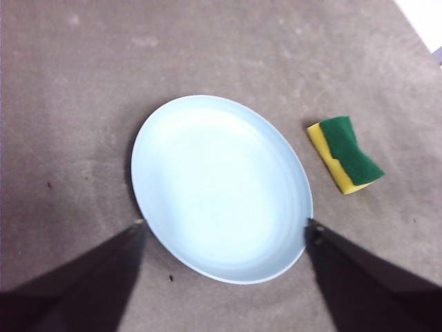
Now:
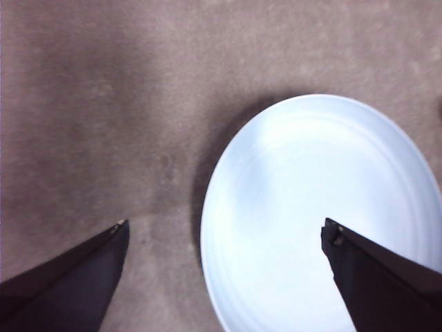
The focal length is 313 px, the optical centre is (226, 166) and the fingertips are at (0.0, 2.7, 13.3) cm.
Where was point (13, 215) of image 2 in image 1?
out of view
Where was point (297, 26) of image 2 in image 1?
[200, 65]
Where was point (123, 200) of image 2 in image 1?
[72, 148]
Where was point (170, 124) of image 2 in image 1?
[110, 107]
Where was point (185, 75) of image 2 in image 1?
[121, 81]
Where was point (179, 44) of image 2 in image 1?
[118, 63]
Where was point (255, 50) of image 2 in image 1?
[171, 74]
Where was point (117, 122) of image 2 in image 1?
[71, 101]
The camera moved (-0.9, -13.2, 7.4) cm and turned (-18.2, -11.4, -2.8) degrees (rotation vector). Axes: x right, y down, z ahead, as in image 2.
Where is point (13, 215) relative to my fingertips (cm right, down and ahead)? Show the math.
In image 1: out of view, so can't triangulate
Estimated depth ≈ 18.6 cm
Right of the camera = (x − centre x) × depth / focal length = (13 − 226) × 18.6 / 313 = -12.7 cm
Down from the camera = (y − centre y) × depth / focal length = (215 − 166) × 18.6 / 313 = 2.9 cm
From the fingertips = (right, down, depth) − fingertips = (-12.7, 2.9, 18.6) − (0.0, 2.7, 13.3) = (-12.7, 0.2, 5.3) cm
Is that point where the fingertips would close? no
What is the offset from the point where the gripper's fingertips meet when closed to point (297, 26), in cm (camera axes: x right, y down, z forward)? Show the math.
In image 1: (200, 65)
Lens distortion: small
Without the rotation = (200, 65) rotated by (18.2, 11.4, 2.8) degrees = (273, -63)
Shift in y = -63 − 26 = -89 px
Pixels from centre = -63 − 166 = -229 px
Depth = (focal length × move down − pixels from centre × move ahead) / shift = (313 × (-13.2) − (-229) × 7.4) / (-89) = (-4131.6 − (-1694.6)) / (-89) = -2437 / (-89) = 27.4 cm
Right of the camera = (x − centre x) × depth / focal length = (297 − 226) × 27.4 / 313 = 6.2 cm
Down from the camera = (y − centre y) × depth / focal length = (26 − 166) × 27.4 / 313 = -12.3 cm
From the fingertips = (right, down, depth) − fingertips = (6.2, -12.3, 27.4) − (0.0, 2.7, 13.3) = (6.2, -15.0, 14.1) cm
Is that point where the fingertips would close? no
